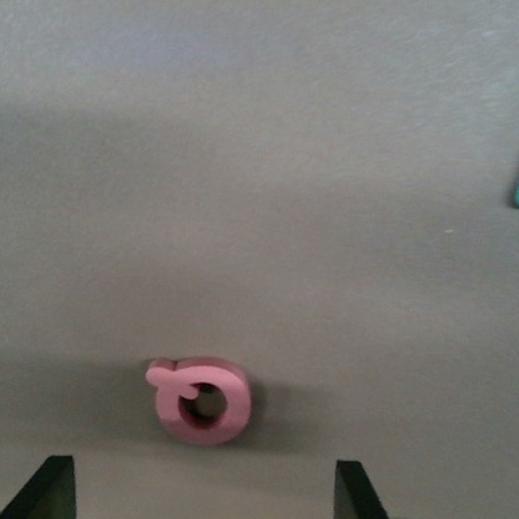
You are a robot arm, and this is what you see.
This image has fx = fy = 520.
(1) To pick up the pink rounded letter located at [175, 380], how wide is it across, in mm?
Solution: 33 millimetres, roughly.
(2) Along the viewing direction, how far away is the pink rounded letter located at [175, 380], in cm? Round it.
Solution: The depth is 18 centimetres.
